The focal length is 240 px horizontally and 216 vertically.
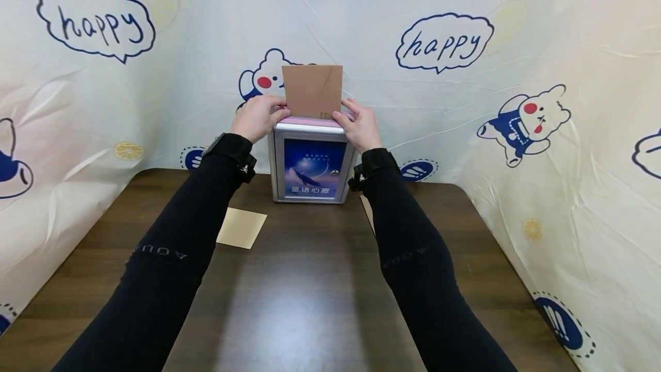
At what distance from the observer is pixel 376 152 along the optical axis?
0.41 meters

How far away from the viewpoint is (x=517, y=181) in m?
0.61

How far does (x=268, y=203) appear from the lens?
679 mm

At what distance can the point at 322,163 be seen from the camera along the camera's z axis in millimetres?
567

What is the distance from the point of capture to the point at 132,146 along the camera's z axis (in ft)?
1.95

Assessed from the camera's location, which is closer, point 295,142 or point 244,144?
point 244,144

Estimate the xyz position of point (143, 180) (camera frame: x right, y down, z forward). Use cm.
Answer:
(-54.3, -1.4, 69.3)

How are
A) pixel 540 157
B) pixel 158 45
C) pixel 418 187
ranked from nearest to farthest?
pixel 158 45
pixel 540 157
pixel 418 187

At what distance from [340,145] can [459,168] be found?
48.7cm

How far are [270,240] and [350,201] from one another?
26.9 centimetres

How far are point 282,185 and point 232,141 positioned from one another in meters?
0.26

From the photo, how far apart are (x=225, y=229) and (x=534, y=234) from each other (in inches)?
27.70

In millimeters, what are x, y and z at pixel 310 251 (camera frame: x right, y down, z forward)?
(-54, 175, 576)

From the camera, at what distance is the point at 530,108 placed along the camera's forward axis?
583 mm

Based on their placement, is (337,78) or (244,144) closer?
(244,144)

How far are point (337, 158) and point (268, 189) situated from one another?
274 mm

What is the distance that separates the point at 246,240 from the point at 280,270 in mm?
116

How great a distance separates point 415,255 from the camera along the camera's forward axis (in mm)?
282

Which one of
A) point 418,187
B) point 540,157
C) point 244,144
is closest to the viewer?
point 244,144

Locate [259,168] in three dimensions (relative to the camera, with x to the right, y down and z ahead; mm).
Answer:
(-227, -58, 749)

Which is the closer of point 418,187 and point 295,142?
point 295,142

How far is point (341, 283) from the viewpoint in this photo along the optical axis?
526mm

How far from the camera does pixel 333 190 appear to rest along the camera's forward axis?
0.65 meters
